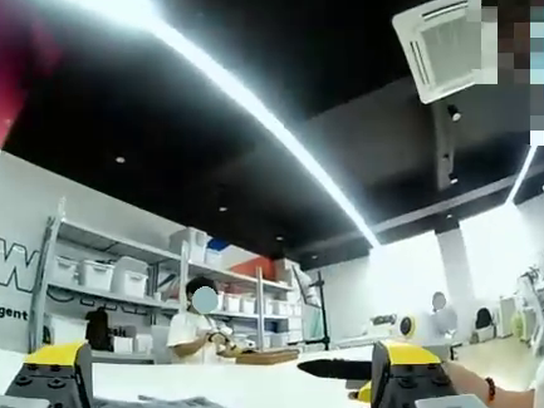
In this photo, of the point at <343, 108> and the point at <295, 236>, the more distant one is the point at <295, 236>.
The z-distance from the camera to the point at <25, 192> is 1.87 metres.
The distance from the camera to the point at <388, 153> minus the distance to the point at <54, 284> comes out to 1.72 metres.
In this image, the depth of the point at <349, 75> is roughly 2.17 metres.
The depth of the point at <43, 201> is 2.05 metres.
